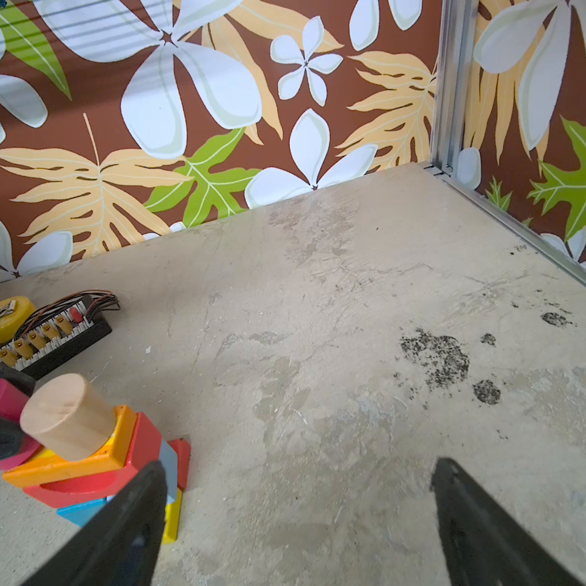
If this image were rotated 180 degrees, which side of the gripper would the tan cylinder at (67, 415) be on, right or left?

right

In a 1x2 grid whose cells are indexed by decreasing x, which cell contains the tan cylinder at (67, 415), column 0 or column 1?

column 1

